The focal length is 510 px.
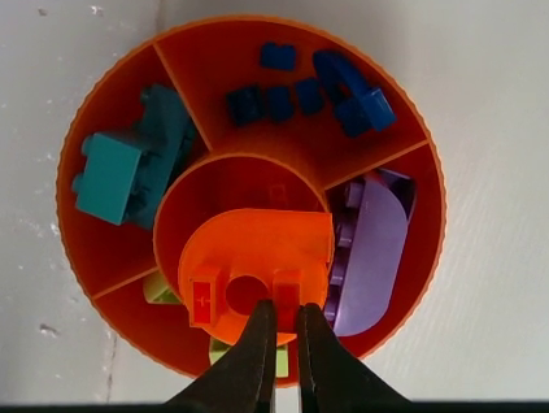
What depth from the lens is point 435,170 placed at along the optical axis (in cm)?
18.7

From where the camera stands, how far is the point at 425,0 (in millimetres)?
258

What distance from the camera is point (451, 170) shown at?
279 millimetres

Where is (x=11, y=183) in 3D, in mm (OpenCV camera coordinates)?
(-145, -12, 287)

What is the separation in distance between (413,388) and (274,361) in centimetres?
25.2

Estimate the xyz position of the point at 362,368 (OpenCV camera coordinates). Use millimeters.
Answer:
(16, 30, 92)

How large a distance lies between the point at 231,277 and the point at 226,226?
0.015 metres

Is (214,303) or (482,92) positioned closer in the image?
(214,303)

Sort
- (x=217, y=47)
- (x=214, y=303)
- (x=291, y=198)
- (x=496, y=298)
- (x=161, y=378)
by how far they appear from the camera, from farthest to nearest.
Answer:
(x=161, y=378), (x=496, y=298), (x=217, y=47), (x=291, y=198), (x=214, y=303)

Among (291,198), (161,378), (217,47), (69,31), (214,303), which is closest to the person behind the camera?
(214,303)

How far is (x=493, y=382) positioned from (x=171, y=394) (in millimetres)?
206

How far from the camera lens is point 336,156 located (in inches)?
8.62

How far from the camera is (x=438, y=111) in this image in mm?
271

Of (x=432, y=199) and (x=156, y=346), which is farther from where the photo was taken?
(x=156, y=346)

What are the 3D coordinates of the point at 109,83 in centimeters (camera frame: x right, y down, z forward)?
(-5.9, -4.4, 18.8)

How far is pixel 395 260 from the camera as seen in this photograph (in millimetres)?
188

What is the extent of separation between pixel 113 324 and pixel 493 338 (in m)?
0.225

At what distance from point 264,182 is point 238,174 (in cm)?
1.1

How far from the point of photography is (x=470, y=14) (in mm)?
258

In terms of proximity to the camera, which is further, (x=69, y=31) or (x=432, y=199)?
(x=69, y=31)

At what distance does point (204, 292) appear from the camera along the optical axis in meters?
0.147

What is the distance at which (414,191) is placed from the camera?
205 millimetres

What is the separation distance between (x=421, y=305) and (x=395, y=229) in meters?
0.134
